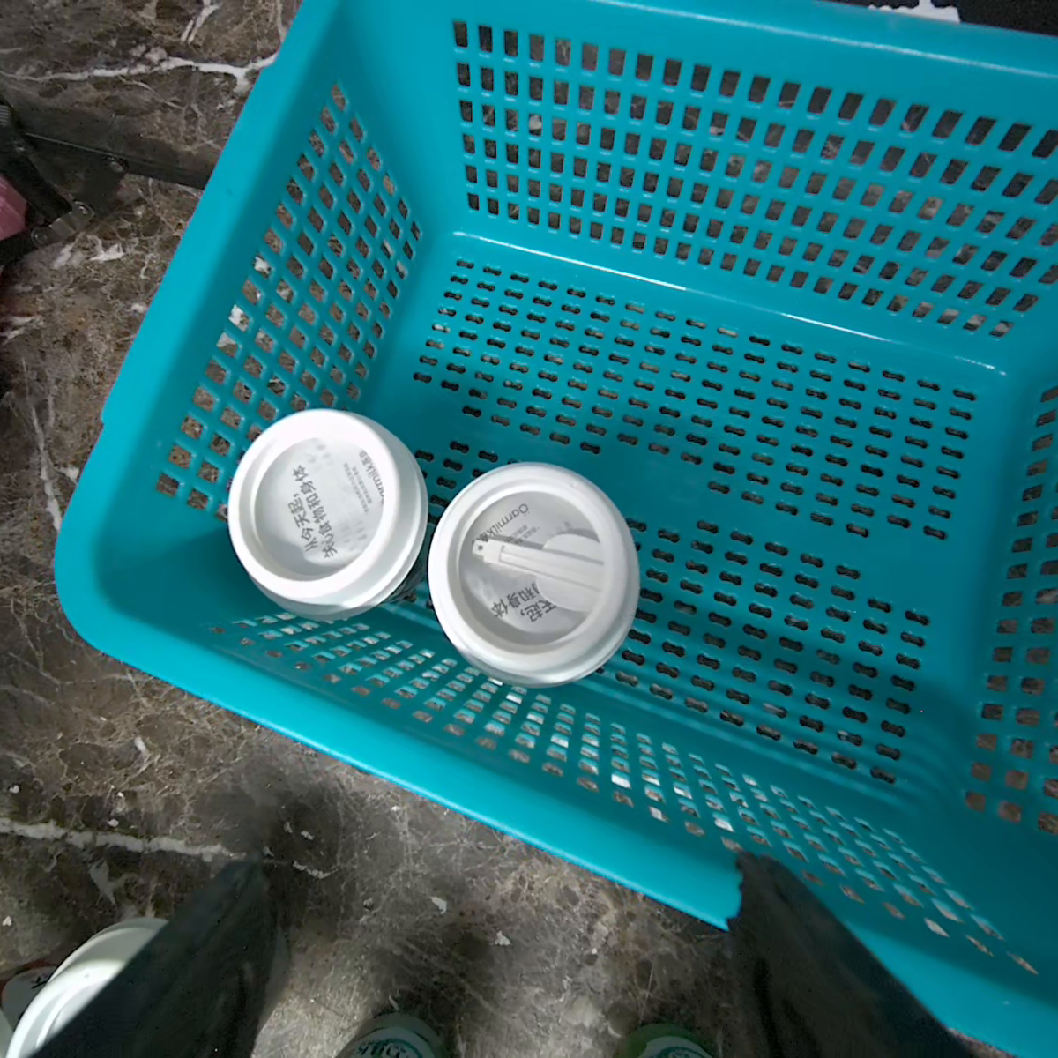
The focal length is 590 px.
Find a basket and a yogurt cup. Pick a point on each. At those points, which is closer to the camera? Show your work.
Basket: at (875, 280), depth ≈ 25.5 cm
Yogurt cup: at (329, 482), depth ≈ 22.1 cm
Depths: 22.1 < 25.5
Closer to the camera: yogurt cup
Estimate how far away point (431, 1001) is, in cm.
24.5
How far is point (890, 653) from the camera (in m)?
0.249
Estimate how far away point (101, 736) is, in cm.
28.5
